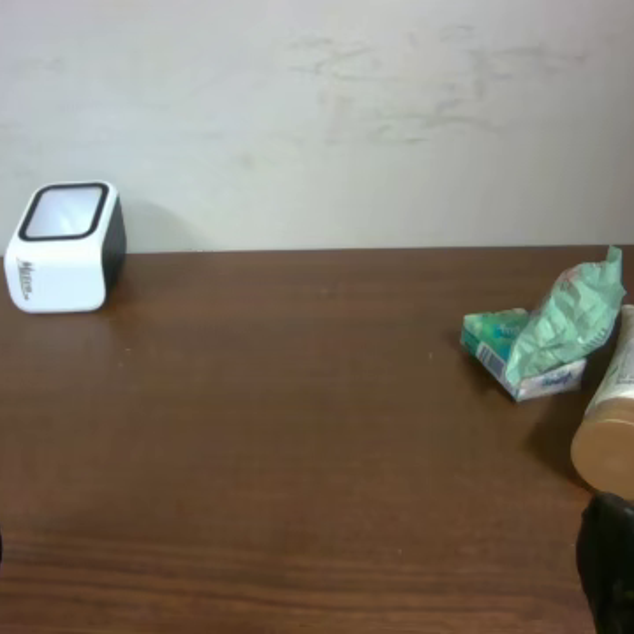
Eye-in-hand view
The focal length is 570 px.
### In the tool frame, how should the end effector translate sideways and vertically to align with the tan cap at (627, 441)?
Right by 179 mm / down by 110 mm.

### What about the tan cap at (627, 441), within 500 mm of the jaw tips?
Yes.

